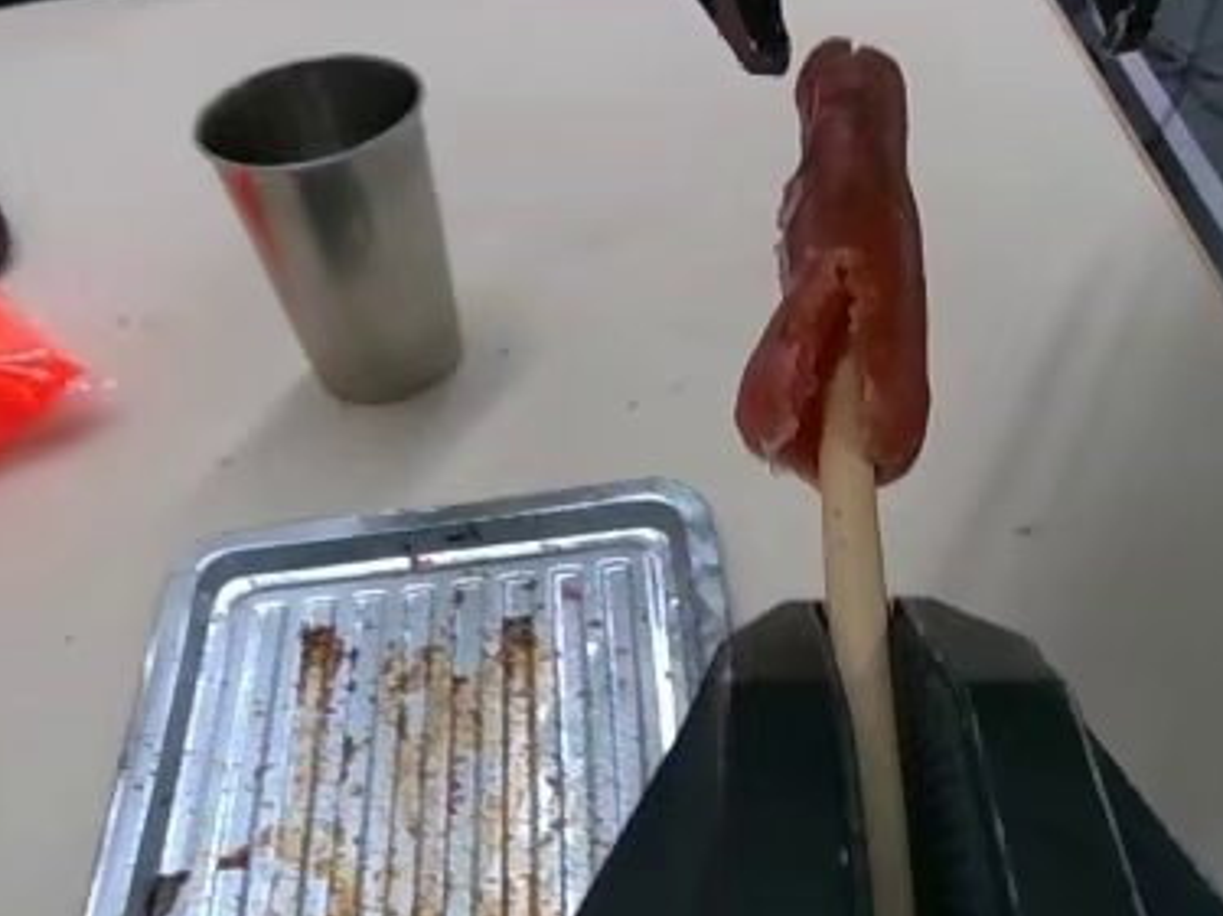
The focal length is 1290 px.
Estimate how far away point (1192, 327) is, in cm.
37.4
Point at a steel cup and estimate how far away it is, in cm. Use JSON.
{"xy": [337, 223], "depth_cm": 32.8}
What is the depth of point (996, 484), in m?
0.333
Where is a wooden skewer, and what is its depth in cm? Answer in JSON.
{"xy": [849, 539], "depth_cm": 10.0}
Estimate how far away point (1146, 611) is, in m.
0.299
